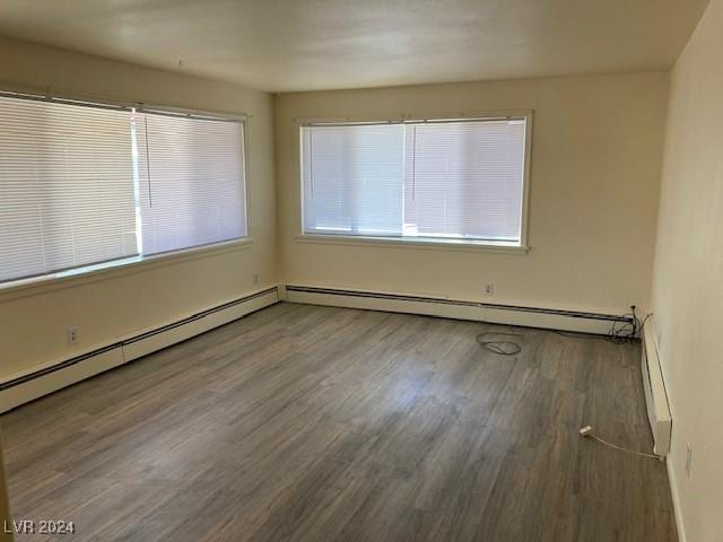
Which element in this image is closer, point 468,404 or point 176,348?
point 468,404

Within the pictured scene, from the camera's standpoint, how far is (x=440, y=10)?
280cm

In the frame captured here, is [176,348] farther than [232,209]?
No

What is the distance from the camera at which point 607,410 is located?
363 cm

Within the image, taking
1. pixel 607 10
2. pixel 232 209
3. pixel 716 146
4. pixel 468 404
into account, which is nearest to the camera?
pixel 716 146

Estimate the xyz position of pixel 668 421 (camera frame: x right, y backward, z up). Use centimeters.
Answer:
(158, -288, -78)

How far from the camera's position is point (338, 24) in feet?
10.1

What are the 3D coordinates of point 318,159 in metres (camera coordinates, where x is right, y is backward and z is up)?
(-0.48, -6.25, 1.24)

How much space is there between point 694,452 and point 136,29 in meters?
3.53

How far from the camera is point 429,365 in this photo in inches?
176

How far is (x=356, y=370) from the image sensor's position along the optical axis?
4.33 m

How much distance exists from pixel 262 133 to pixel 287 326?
218 centimetres

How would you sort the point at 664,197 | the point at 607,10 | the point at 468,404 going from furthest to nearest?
the point at 664,197
the point at 468,404
the point at 607,10

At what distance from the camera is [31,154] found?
12.0ft

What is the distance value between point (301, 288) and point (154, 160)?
235cm

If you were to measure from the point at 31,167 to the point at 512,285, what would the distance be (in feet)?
13.7

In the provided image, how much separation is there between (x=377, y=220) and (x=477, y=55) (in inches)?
94.5

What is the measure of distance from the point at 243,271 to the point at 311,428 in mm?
2945

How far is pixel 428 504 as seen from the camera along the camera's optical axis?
262 cm

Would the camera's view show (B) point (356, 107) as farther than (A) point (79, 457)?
Yes

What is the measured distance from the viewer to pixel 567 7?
2.74 meters

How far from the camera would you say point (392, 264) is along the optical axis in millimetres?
6070

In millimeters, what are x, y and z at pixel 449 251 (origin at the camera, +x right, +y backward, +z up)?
(900, -5762, 203)
